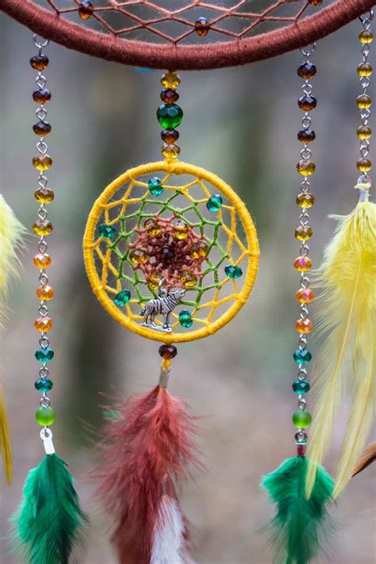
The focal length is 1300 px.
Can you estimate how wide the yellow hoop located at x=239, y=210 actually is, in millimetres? 72
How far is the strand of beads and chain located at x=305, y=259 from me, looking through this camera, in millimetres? 514
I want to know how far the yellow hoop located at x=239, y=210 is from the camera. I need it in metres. 0.504
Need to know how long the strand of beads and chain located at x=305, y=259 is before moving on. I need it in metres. 0.163
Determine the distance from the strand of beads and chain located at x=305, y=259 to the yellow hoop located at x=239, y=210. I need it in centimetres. 3.4
